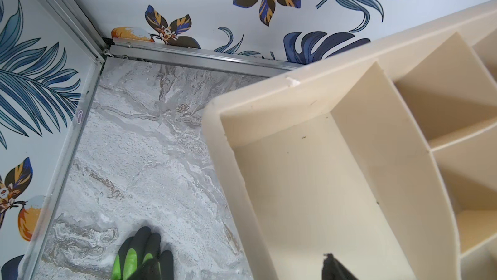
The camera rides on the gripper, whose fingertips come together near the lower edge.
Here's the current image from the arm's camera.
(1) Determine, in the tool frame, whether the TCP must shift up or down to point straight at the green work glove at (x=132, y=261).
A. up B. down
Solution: B
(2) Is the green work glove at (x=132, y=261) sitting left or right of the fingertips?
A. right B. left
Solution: B
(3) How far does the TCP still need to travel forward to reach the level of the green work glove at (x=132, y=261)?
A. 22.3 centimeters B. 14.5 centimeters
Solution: B
